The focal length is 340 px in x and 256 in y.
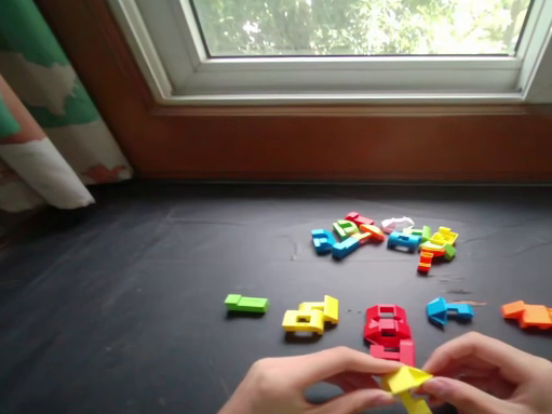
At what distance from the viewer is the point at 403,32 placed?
3999 millimetres

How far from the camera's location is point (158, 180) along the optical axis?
2.139 feet

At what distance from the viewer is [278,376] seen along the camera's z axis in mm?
167

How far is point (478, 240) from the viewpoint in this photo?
384 mm

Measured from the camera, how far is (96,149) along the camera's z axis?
23.20 inches

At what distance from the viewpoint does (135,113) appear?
1.947 ft

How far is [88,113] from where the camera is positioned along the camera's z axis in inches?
21.89

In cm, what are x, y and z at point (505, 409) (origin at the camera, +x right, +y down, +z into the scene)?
(12.8, 15.1, 14.5)

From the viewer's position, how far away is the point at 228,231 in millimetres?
471

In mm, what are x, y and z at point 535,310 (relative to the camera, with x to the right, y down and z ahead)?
(231, 119, 246)

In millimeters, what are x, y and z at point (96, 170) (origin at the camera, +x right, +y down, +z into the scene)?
(-263, -64, 610)

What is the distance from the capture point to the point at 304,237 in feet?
1.415

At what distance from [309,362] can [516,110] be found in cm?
52.4

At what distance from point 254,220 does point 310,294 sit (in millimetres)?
188
